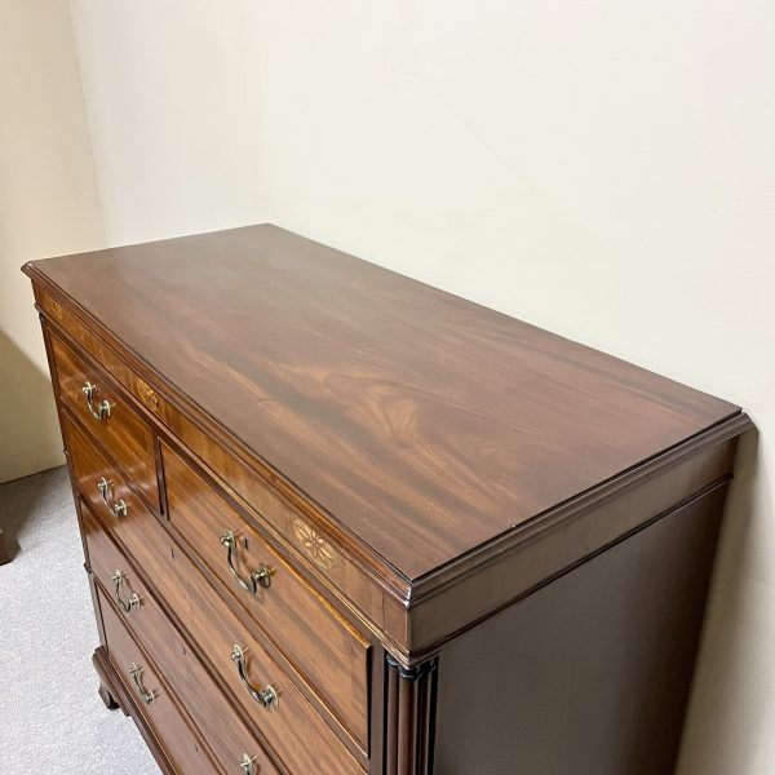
Operator: Not the pixel distance, the real one: how far is pixel <322, 490> from the brass pull loop at <255, 692>?
Robot: Best guess: 0.42 m.
Operator: Is the drawer front at <273, 599> out past 0.8 m from the camera?
Robot: Yes
Operator: How far away from the viewer does the brass pull loop at <255, 692> sit?
Robot: Around 1.72 m.
Operator: From this vantage point, how far off is pixel <578, 65>?
Robot: Around 1.69 m.
Operator: How far from the camera would you say pixel <472, 282> is?
Robot: I'd estimate 1.98 m.
Operator: What is the depth value of pixel <322, 490>?
Robot: Pixel <322, 490> sits about 1.45 m away.
Operator: Determine the distance from pixel <578, 65> to the drawer front at <273, 599>.
Robot: Just about 0.81 m.
